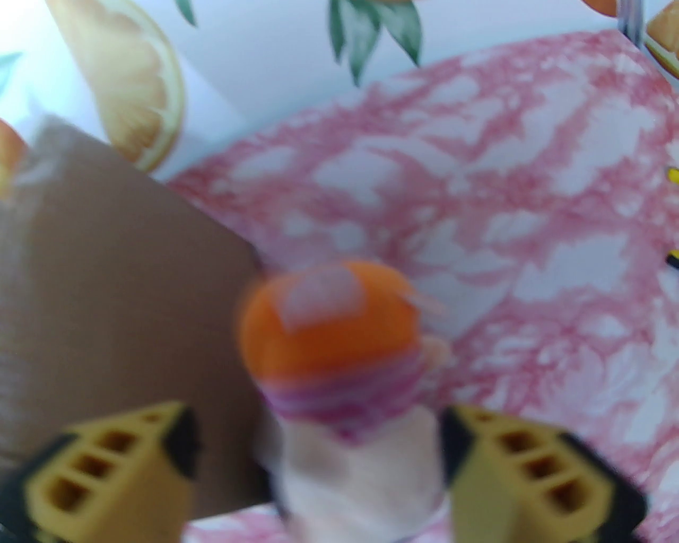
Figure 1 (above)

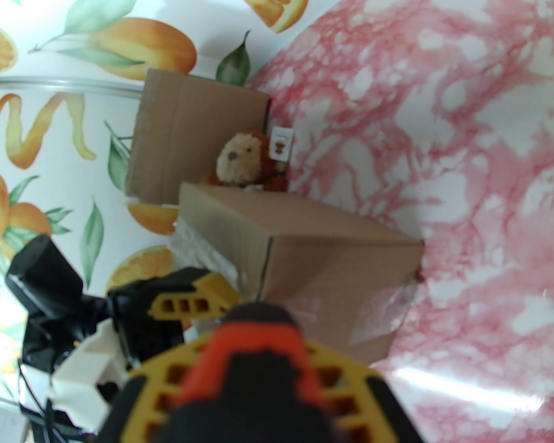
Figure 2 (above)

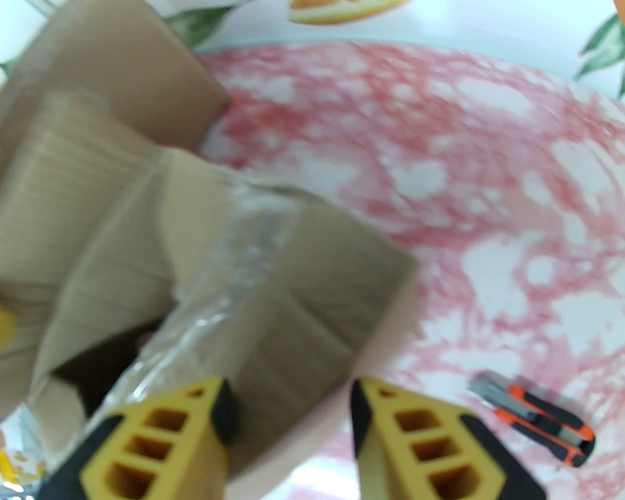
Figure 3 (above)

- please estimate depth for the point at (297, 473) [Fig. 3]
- 9 inches.
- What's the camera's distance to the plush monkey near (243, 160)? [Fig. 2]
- 17 inches.
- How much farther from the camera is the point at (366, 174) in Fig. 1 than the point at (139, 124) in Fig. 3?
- 2 inches.
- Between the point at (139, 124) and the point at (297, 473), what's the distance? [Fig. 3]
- 14 inches.
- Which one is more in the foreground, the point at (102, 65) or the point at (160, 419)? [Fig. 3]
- The point at (160, 419).
